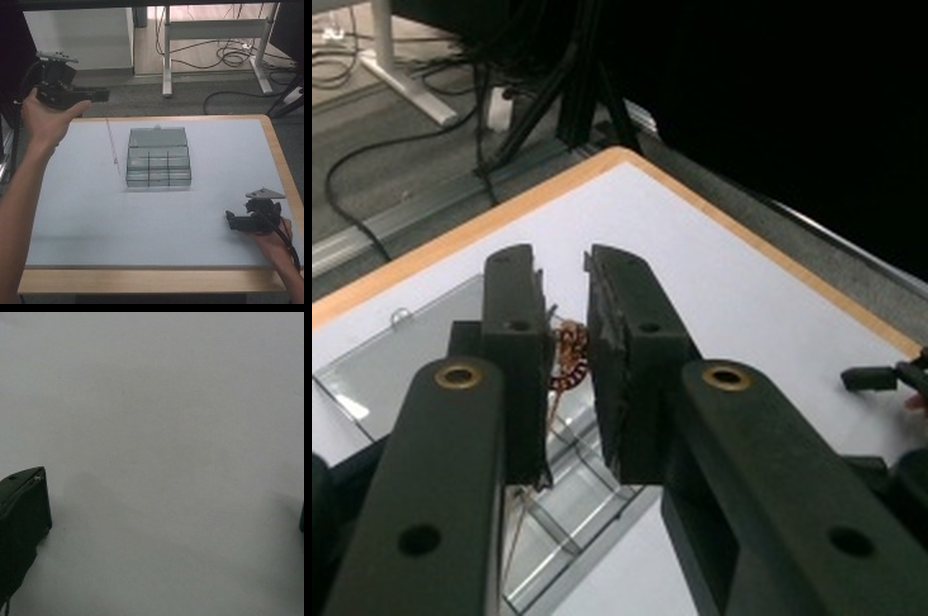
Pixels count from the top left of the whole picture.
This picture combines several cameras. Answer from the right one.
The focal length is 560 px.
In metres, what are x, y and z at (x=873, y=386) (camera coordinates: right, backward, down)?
(0.217, -0.529, 0.068)

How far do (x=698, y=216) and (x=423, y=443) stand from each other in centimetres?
62.7

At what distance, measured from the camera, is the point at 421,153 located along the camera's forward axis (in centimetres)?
162.6

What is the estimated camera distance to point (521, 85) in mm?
1886

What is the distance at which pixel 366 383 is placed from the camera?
426 millimetres

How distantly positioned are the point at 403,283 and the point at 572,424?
213 mm

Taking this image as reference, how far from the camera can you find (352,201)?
142.7cm

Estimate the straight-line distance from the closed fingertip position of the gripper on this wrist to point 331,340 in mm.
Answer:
413

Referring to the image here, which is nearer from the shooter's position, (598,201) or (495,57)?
(598,201)

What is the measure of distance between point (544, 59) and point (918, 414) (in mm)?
1698

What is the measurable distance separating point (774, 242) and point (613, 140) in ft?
2.000

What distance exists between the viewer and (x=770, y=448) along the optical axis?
0.217 feet

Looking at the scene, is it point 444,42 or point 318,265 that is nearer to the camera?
point 318,265

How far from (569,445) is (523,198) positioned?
313 millimetres

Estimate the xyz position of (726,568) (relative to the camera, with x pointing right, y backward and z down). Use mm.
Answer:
(13, -72, 32)

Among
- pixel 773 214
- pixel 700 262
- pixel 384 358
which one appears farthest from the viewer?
pixel 773 214

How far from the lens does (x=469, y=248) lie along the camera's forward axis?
0.557 metres

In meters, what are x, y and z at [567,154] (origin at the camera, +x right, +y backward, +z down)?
(-0.173, -1.779, -0.488)

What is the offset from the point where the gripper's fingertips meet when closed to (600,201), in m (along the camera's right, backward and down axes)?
(-0.015, -0.536, -0.125)

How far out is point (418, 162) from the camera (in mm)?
1595

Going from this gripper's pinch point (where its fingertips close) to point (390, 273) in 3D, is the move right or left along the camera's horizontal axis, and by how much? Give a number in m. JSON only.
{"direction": "left", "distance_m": 0.212}

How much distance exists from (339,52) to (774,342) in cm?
199.9

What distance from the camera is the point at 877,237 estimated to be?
4.644 feet

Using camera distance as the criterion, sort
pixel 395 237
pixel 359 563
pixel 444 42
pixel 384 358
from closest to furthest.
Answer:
pixel 359 563, pixel 384 358, pixel 395 237, pixel 444 42

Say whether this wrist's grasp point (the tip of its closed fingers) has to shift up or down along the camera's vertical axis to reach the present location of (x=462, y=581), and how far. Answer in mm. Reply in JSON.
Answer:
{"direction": "down", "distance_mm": 21}

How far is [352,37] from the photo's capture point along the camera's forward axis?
1962 millimetres
